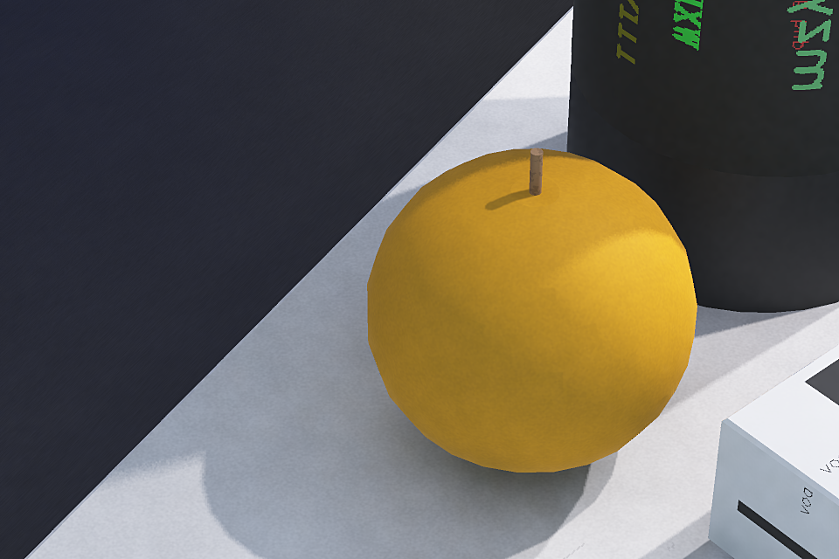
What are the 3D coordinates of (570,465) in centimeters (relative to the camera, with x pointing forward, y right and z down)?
(47.5, 3.1, 3.9)

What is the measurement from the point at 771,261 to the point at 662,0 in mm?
71

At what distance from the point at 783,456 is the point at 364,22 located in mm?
1309

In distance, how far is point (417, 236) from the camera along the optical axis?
18.33 inches

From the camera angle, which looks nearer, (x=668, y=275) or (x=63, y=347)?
(x=668, y=275)

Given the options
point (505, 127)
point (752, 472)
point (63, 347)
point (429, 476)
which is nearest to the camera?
point (752, 472)

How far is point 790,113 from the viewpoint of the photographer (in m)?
0.49

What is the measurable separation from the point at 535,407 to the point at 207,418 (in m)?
0.09

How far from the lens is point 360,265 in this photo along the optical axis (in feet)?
1.79

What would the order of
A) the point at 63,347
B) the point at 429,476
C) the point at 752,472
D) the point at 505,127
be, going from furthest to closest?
the point at 63,347, the point at 505,127, the point at 429,476, the point at 752,472

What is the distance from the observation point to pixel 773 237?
0.52 m

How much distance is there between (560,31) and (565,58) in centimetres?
1.3

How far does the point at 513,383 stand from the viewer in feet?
1.49

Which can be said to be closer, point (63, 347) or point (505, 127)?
point (505, 127)

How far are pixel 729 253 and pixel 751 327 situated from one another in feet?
0.06

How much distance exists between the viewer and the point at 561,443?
463 millimetres

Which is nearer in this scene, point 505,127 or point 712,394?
point 712,394

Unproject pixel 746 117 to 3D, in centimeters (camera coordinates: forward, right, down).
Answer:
(49.6, 7.1, -3.5)

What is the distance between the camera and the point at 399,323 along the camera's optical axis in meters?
0.46

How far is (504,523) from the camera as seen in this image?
0.48 m

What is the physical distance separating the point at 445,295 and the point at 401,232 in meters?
0.02

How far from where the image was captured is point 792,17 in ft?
1.57

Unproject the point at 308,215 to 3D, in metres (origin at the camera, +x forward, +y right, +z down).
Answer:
(1.556, -0.075, -0.044)
